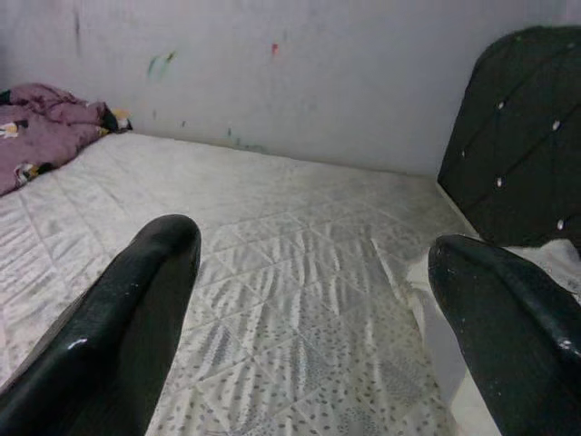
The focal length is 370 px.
Prompt: Along the viewing direction, how far away is point (260,157)?
Response: 1385 mm from the camera.

Prompt: Point (136,123) is it farther from camera than point (328,387)?
Response: yes

Prompt: Distance, point (136,123) to point (351,215)?
Response: ~948 mm

Prompt: How long would a straight line from point (204,178) to point (277,231) be?
Response: It comes to 359 mm.

